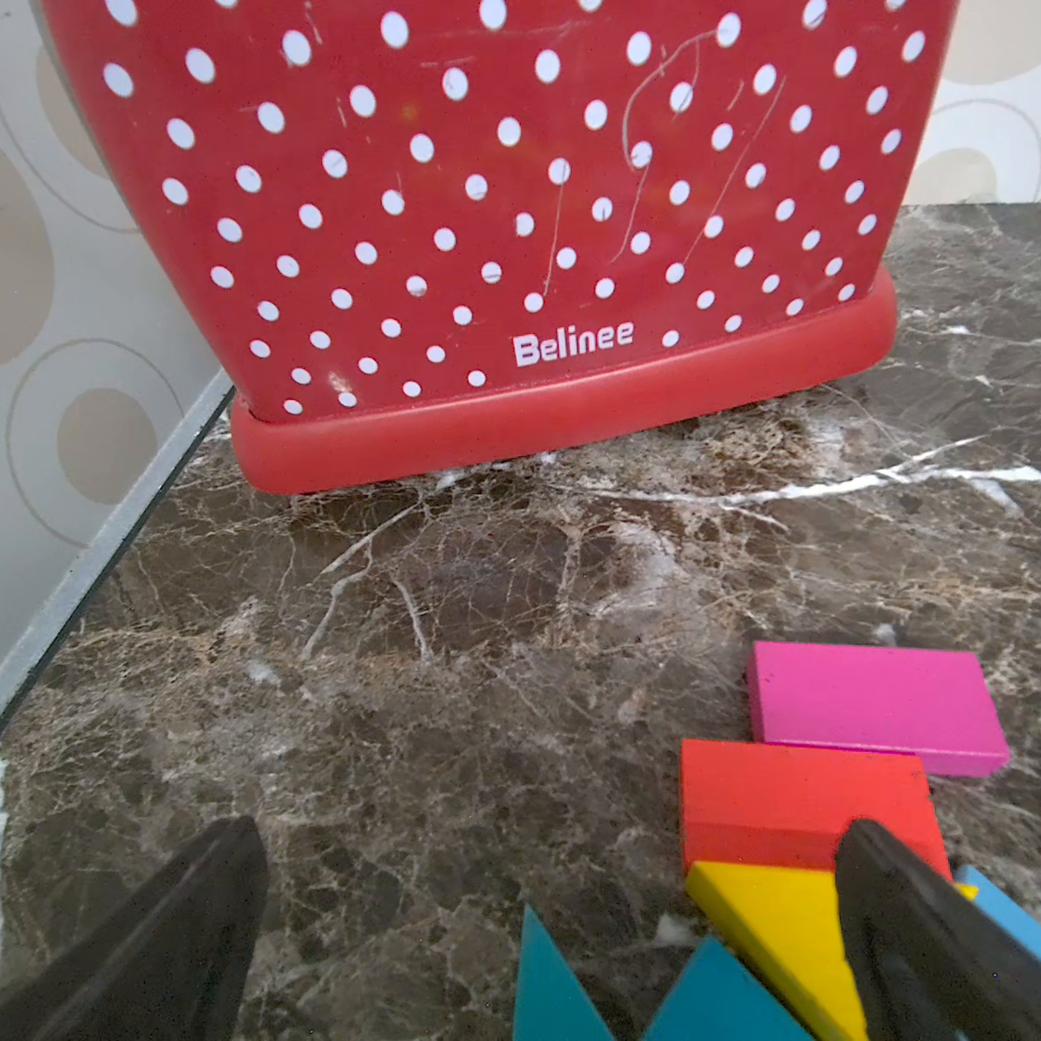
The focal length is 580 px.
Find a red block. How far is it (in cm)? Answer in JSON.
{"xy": [773, 800], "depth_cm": 14.6}
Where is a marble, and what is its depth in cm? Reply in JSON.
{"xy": [421, 670], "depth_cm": 19.7}
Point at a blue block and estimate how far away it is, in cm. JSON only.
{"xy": [721, 1006], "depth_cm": 12.4}
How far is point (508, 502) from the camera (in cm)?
23.6
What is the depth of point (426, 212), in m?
0.170
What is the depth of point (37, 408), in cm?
27.9
